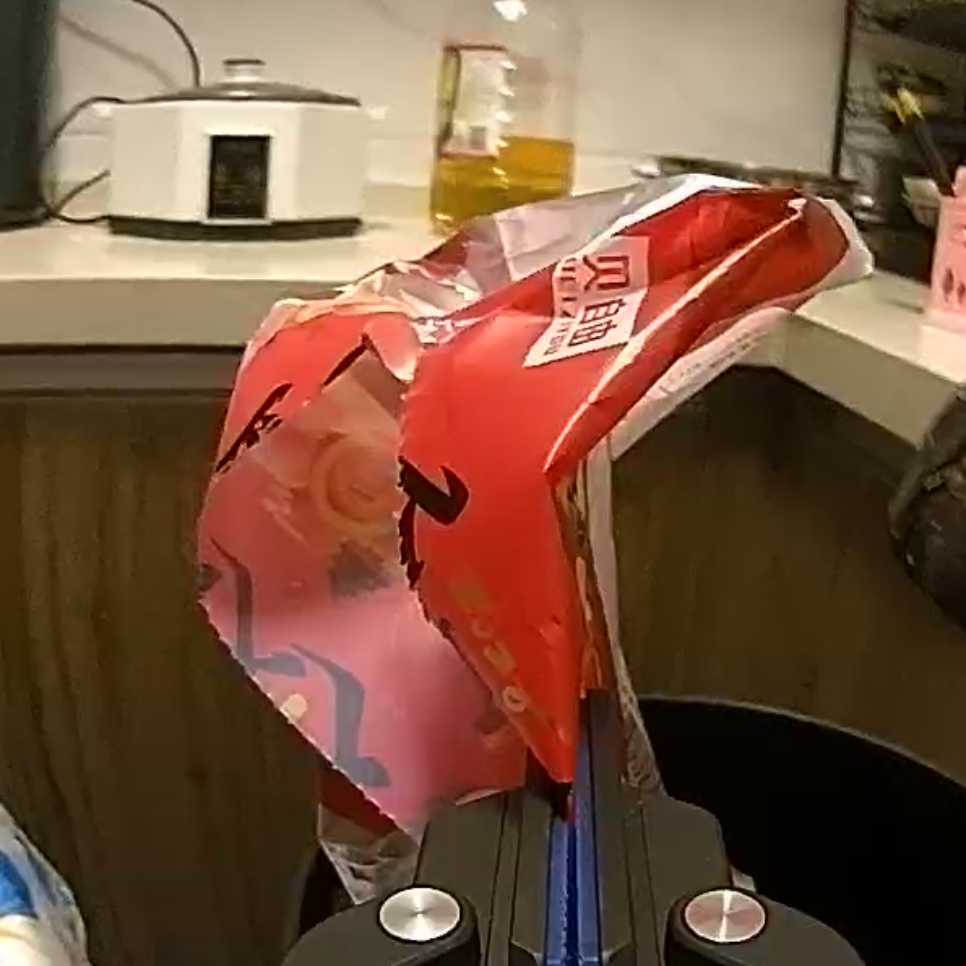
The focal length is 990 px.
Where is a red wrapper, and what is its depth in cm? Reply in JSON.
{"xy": [320, 526], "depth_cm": 11.9}
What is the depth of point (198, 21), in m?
1.05
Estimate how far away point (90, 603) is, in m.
0.70
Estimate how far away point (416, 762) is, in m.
0.11
